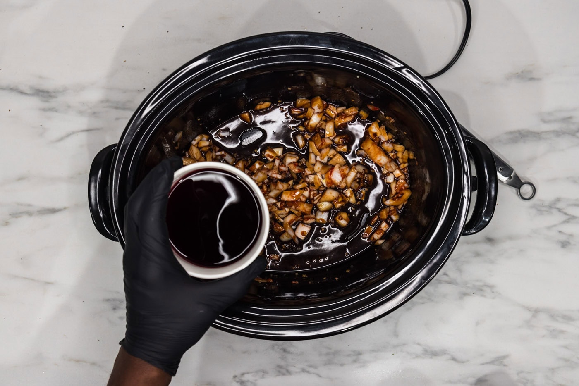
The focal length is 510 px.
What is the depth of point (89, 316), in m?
0.62
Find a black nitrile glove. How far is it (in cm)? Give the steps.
Location: (167, 282)
Endpoints: (150, 173), (174, 374)
Apparent span = √((174 − 150)² + (374 − 173)²) = 202 px
Actual span ≈ 18.6 cm
Depth = focal length × actual span ÷ apparent span = 510 × 18.6 ÷ 202 = 47.0 cm
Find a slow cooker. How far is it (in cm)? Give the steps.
Location: (337, 84)
Endpoints: (137, 110), (476, 231)
Apparent span = √((476 − 137)² + (231 − 110)²) = 360 px
Actual span ≈ 35.2 cm
Depth = focal length × actual span ÷ apparent span = 510 × 35.2 ÷ 360 = 49.9 cm
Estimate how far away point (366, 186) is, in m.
0.57
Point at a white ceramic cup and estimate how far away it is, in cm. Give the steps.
Location: (261, 231)
Endpoints: (225, 163), (227, 275)
Apparent span = √((227 − 225)² + (275 − 163)²) = 112 px
Actual span ≈ 10.0 cm
Depth = focal length × actual span ÷ apparent span = 510 × 10.0 ÷ 112 = 45.5 cm
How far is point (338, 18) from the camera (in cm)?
60.0
